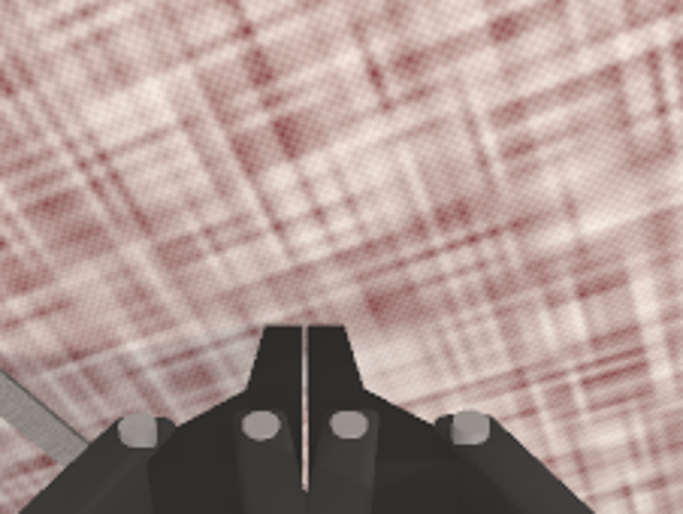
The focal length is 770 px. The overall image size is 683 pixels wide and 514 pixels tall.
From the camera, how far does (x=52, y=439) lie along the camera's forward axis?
124mm

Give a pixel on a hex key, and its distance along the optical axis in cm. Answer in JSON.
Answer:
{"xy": [19, 406], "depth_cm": 12.1}

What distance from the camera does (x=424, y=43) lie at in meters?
0.097

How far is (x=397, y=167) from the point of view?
4.18 inches

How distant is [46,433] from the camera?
0.124 meters
